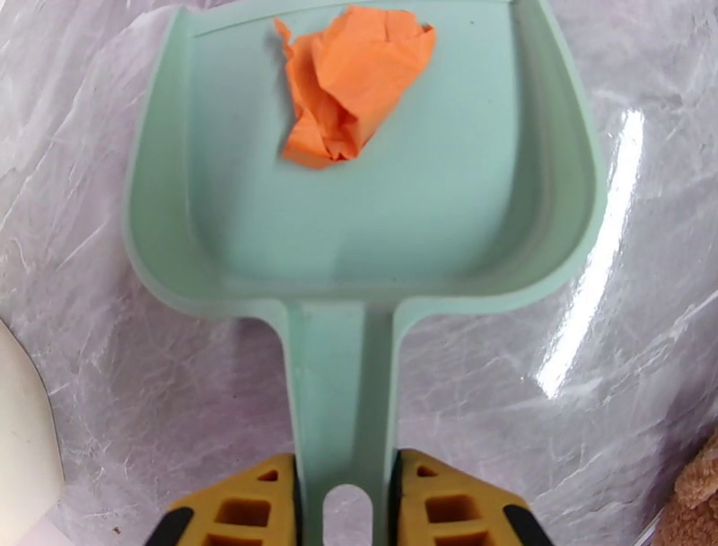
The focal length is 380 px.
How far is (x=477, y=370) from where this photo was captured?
135 mm

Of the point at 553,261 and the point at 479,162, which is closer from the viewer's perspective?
the point at 553,261

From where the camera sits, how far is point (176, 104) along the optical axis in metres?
0.118

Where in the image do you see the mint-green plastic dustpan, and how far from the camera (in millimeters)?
(430,224), 109 millimeters

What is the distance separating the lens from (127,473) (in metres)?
0.195

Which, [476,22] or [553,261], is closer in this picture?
[553,261]

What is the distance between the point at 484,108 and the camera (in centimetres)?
10.5

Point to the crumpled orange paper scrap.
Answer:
[351, 80]

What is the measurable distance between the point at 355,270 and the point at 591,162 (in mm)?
75

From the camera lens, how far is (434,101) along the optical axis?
0.107 m

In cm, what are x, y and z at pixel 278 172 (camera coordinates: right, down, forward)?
(-2.3, -3.5, 11.6)

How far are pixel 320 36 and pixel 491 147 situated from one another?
64mm

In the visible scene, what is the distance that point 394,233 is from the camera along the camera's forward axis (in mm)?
111

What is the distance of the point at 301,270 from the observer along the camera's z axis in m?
0.116

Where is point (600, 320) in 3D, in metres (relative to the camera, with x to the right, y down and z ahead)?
(0.098, 0.015, 0.121)

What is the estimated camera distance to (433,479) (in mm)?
74

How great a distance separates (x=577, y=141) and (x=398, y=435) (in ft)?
0.417

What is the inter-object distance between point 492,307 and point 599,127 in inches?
3.75

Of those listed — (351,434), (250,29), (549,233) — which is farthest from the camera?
(250,29)
